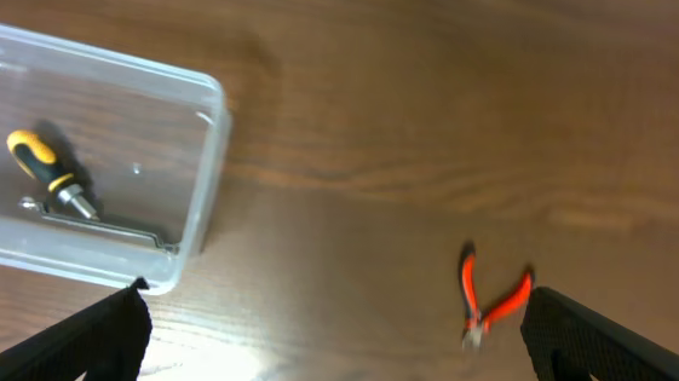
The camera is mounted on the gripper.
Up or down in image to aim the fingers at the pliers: down
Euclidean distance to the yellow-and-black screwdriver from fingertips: 40 centimetres
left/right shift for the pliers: 15 centimetres to the right
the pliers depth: 42 centimetres
